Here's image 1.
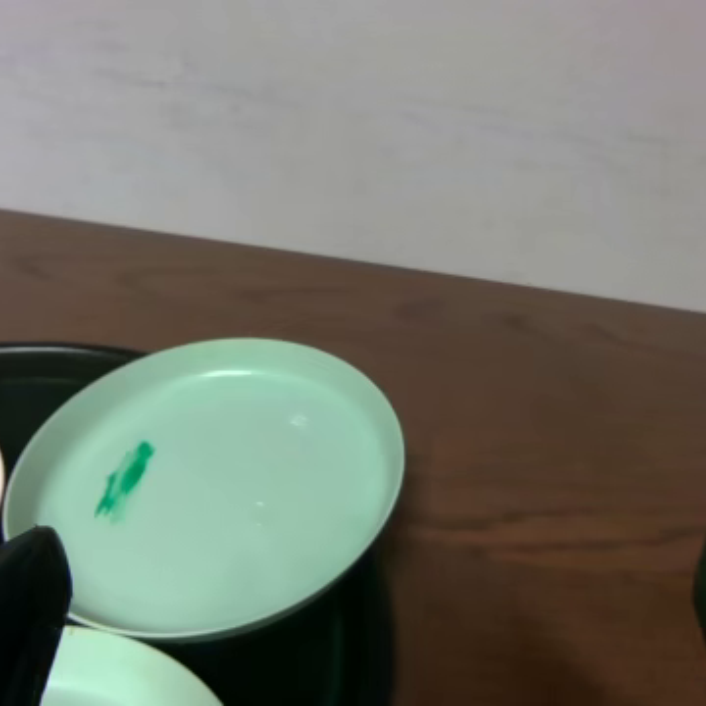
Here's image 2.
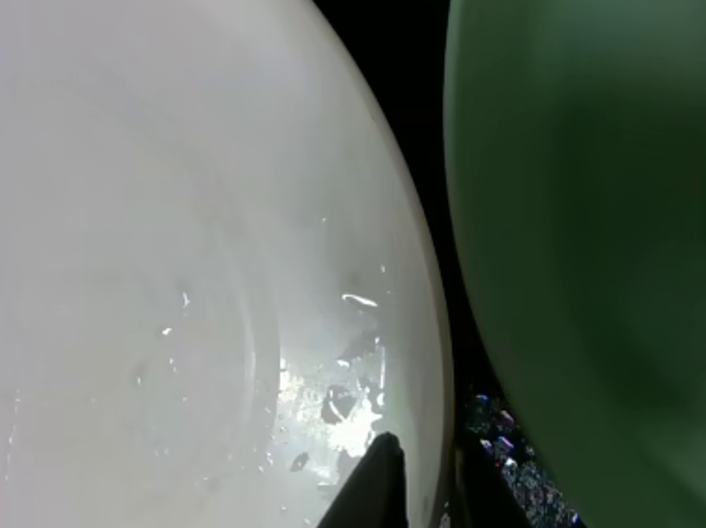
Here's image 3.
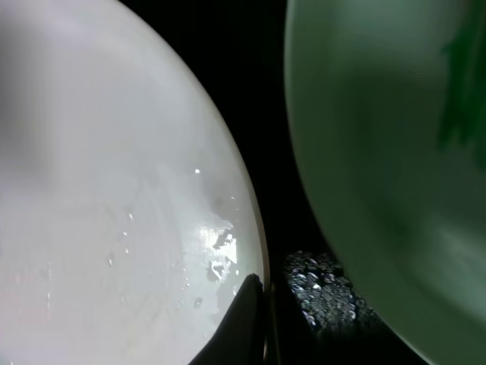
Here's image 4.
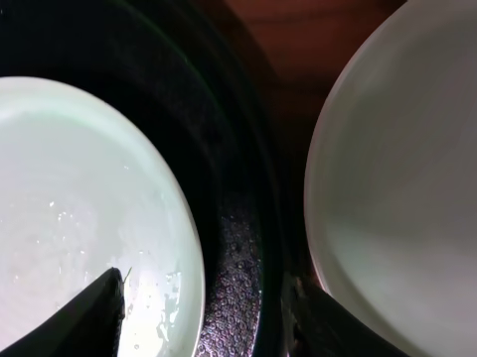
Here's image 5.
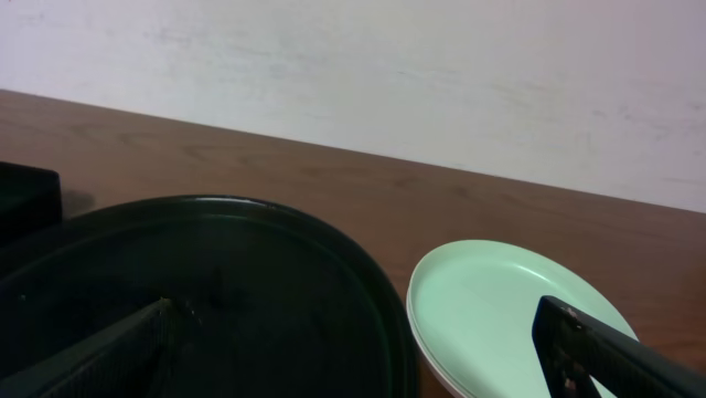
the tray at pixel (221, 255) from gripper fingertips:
11.4 inches
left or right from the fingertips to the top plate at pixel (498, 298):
right
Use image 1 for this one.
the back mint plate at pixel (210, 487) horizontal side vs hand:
left
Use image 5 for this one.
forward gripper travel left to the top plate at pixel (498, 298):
7.5 inches
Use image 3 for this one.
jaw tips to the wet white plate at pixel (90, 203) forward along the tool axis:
1.3 inches
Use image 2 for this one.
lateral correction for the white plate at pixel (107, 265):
left
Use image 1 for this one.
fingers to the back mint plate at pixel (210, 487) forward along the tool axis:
7.2 inches
